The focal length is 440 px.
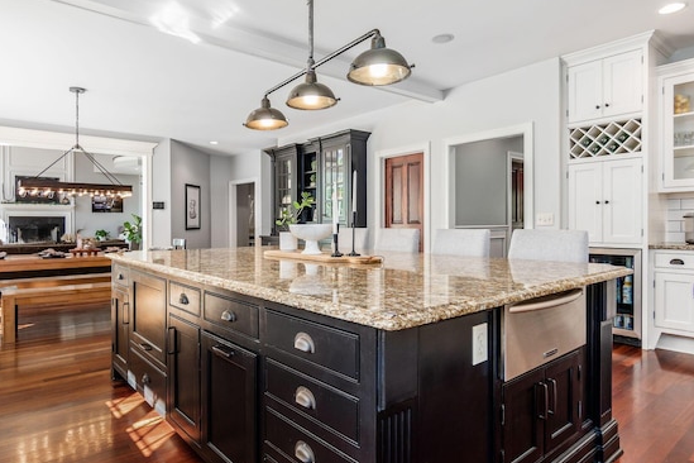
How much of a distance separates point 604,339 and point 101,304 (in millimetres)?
5805

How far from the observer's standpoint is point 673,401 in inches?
102

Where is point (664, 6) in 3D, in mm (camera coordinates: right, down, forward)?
(2206, -1563, 3151)

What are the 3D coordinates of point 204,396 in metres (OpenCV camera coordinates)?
(-0.58, 0.67, 1.75)

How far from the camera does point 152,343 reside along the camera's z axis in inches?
88.0

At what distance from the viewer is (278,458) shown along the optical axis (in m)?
1.34

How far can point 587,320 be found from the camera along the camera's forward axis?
72.8 inches

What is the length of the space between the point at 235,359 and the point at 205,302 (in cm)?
32

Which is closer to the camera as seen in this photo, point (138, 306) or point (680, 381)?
point (138, 306)

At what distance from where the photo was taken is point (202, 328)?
1.75m

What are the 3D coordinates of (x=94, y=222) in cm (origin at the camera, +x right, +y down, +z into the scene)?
(-629, -24, 1065)

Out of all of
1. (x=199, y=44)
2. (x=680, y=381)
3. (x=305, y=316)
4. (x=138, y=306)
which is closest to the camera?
(x=305, y=316)

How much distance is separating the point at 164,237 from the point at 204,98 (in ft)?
10.3

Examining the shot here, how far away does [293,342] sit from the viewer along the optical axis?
125 centimetres

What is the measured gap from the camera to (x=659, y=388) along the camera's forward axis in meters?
2.80

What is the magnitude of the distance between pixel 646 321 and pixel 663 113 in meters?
1.74

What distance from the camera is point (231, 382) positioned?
5.13 ft

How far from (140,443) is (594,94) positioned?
4239 millimetres

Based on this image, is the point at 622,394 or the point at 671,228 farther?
the point at 671,228

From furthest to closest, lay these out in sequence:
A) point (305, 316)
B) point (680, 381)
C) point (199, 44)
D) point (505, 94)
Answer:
point (505, 94) → point (199, 44) → point (680, 381) → point (305, 316)

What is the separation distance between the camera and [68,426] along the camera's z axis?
7.29 ft

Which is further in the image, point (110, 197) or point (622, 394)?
point (110, 197)

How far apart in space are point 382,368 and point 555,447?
104 cm
